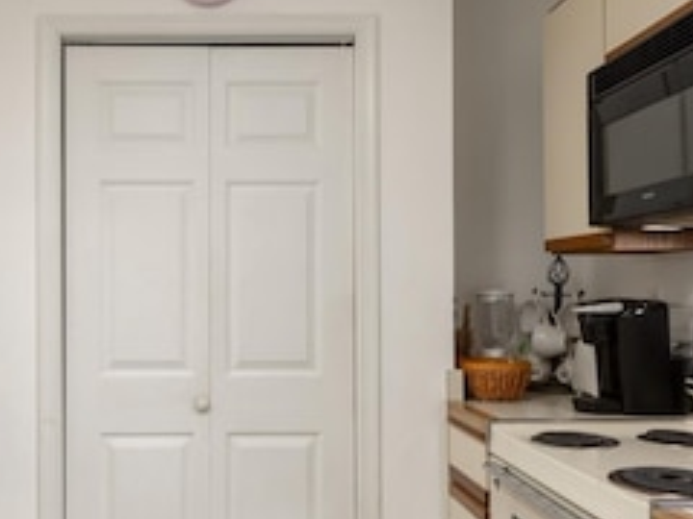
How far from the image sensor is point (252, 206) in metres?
2.61

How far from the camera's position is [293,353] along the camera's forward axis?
263 cm

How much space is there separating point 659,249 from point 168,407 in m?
1.52

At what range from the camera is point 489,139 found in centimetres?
321

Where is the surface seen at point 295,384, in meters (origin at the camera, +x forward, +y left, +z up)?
(2.62, 0.18, -0.41)

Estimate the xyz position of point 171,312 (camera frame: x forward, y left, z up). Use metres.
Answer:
(2.57, 0.58, -0.18)

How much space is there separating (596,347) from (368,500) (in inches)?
32.7

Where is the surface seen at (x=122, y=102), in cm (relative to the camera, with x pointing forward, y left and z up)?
(257, 74, 51)

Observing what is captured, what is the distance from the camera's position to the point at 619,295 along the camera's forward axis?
2986 mm

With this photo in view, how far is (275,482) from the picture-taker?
2.60m

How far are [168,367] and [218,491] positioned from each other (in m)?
0.44

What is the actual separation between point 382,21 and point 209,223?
2.76 ft

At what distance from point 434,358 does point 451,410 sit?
0.18 metres

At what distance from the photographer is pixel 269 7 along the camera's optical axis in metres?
2.56

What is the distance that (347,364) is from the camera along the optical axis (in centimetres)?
265

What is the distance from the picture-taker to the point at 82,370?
252 centimetres

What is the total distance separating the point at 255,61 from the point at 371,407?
118 cm

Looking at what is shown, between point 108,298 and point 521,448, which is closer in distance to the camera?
point 521,448

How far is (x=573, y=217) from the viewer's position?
2432 mm

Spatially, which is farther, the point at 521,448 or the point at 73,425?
the point at 73,425

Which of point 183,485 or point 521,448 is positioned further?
point 183,485
